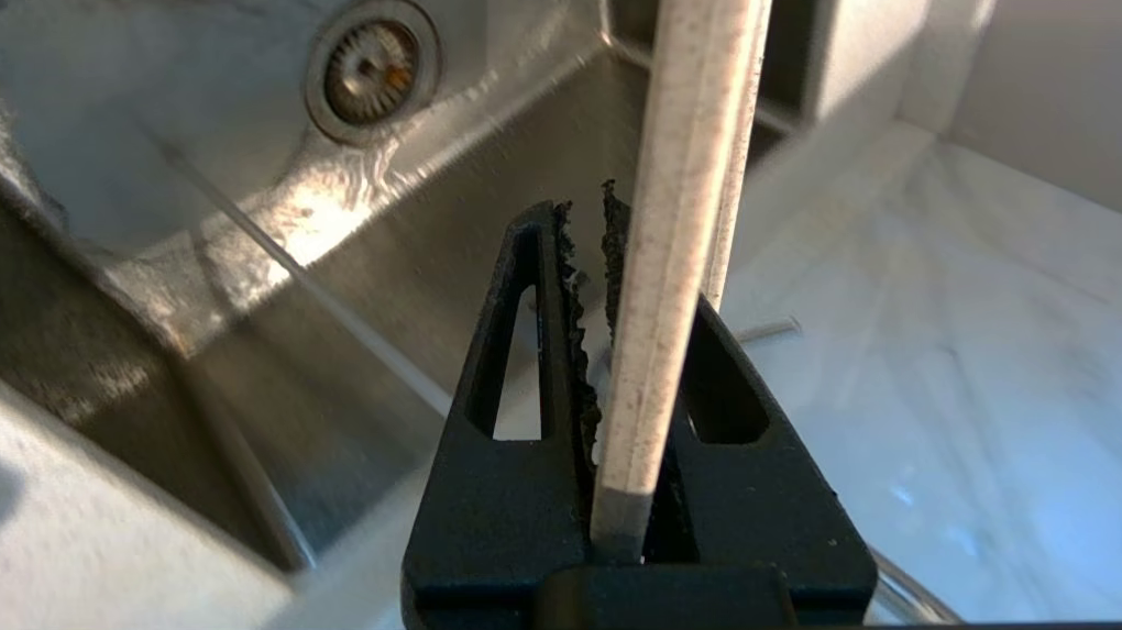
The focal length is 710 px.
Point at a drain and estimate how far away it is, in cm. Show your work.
Pixel: (373, 64)
Edge pixels: (309, 109), (431, 24)
Apparent size = √((431 − 309)² + (109 − 24)²) = 149 px
True size ≈ 11.2 cm
Depth = focal length × true size / apparent size = 710 × 11.2 / 149 = 53.4 cm
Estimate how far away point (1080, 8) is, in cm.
54.2
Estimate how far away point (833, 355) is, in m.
0.560
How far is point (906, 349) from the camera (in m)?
0.555
